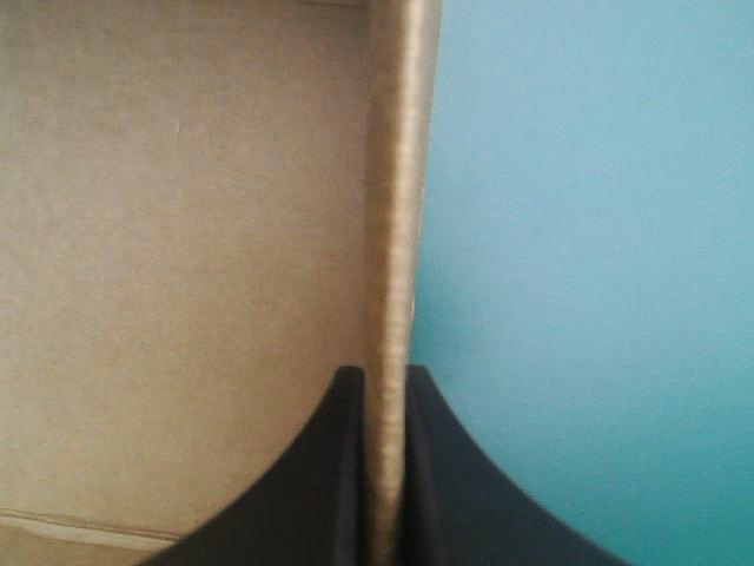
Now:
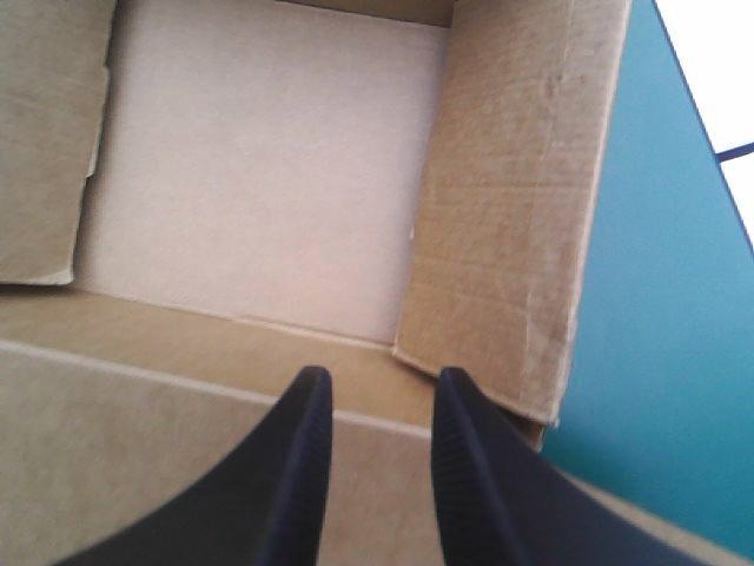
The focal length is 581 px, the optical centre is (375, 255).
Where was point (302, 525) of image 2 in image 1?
on the gripper
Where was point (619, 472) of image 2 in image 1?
out of view
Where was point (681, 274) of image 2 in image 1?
out of view
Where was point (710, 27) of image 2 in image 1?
out of view
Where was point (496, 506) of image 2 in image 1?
on the gripper
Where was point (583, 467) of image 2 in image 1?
out of view
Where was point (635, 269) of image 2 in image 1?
out of view
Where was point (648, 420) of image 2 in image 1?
out of view
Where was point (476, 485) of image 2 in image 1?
on the gripper
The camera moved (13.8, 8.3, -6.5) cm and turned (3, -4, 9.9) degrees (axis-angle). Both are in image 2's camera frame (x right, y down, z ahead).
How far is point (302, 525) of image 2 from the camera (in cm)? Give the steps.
In image 1: it moves with the camera, so can't triangulate
Estimated depth ~ 8.5 cm
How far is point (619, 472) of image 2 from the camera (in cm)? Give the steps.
In image 1: out of view, so can't triangulate
Estimated depth ~ 30.1 cm
